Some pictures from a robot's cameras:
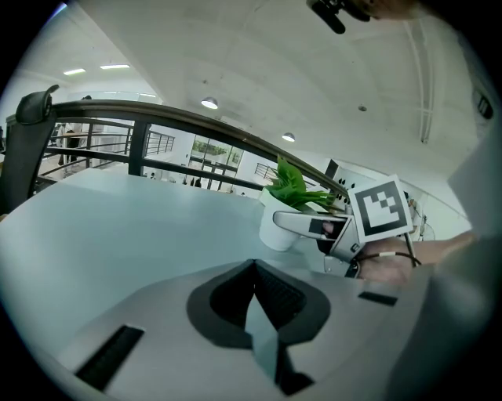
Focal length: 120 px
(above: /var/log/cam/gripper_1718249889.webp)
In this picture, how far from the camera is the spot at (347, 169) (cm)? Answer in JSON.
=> {"estimate_cm": 446.6}
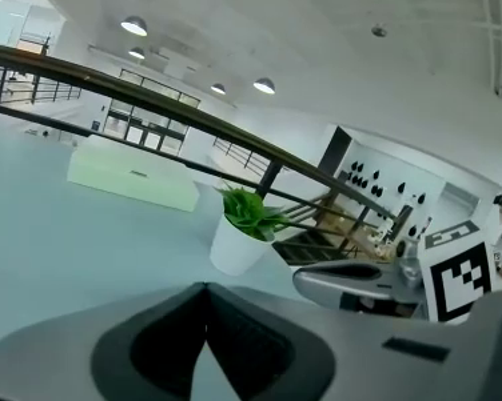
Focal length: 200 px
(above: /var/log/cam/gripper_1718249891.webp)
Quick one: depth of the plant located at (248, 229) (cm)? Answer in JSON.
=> {"estimate_cm": 34.4}
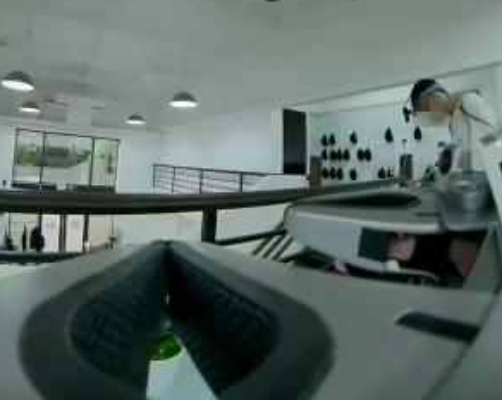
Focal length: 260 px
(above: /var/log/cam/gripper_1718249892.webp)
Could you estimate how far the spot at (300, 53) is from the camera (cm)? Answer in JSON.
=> {"estimate_cm": 397.3}
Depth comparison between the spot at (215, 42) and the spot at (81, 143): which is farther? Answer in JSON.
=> {"estimate": "spot at (81, 143)"}
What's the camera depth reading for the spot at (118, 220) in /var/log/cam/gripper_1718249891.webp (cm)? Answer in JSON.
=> {"estimate_cm": 32.3}
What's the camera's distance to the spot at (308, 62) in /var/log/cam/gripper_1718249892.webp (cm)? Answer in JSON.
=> {"estimate_cm": 391.9}
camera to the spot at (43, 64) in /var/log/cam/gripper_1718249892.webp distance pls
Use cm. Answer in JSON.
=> {"estimate_cm": 386.0}
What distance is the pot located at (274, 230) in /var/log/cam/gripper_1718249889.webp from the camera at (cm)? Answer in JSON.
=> {"estimate_cm": 20.7}
